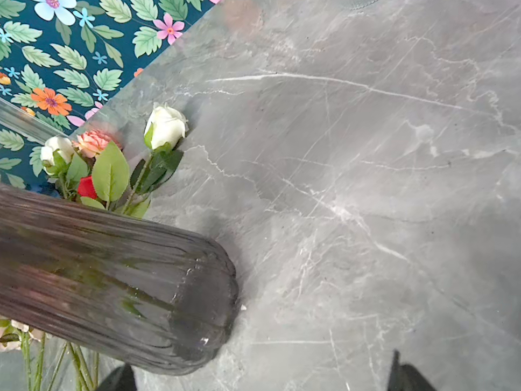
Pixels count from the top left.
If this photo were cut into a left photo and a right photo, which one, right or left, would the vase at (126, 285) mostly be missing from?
right
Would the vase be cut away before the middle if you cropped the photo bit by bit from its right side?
no
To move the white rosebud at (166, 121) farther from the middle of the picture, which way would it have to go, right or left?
left
